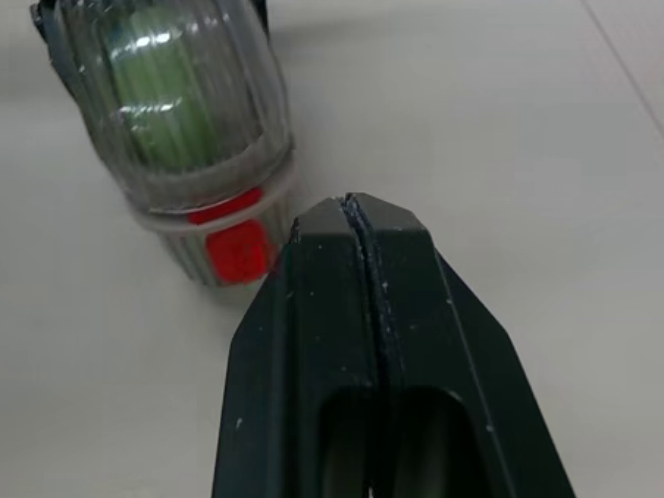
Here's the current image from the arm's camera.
How far from the camera would you say the green soap is?
=> About 5 inches
The green soap less wide than 0.3 inches? Return a boolean.
=> False
